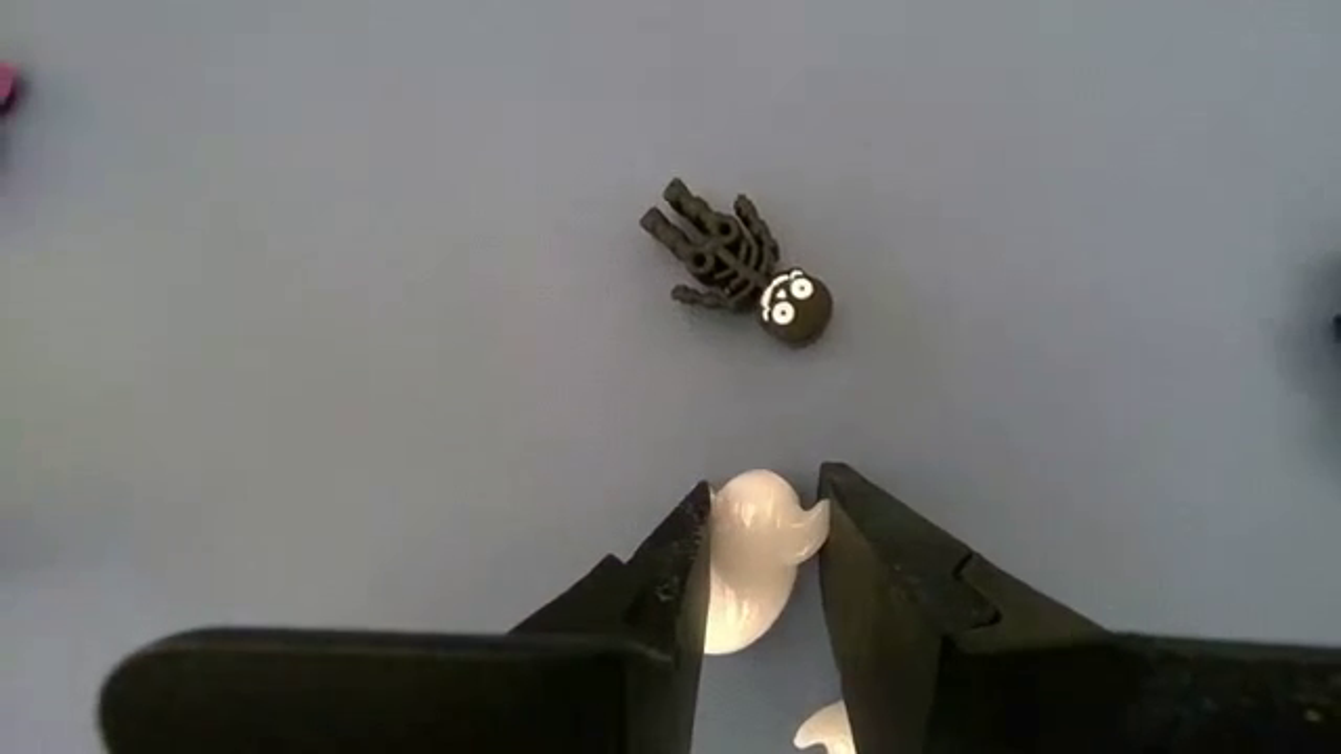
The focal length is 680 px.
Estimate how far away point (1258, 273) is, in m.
0.11
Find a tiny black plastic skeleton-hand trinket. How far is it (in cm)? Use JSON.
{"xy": [723, 248], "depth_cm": 10.8}
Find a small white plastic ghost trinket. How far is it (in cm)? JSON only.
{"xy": [770, 535], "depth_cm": 10.3}
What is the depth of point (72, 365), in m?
0.13
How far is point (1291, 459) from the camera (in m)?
0.10
